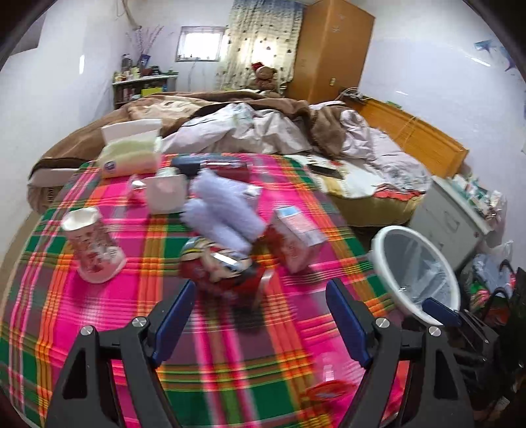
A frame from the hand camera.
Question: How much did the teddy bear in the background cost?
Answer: The photo can't show what the teddy bear cost, so I can't tell.

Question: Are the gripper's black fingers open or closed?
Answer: Open

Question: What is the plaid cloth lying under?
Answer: The plaid cloth lies under an assortment of boxes and other small items.

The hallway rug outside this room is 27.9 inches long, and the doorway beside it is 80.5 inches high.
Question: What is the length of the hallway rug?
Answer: The hallway rug is 27.9 inches long.

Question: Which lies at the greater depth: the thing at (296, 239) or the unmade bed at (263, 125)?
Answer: the unmade bed

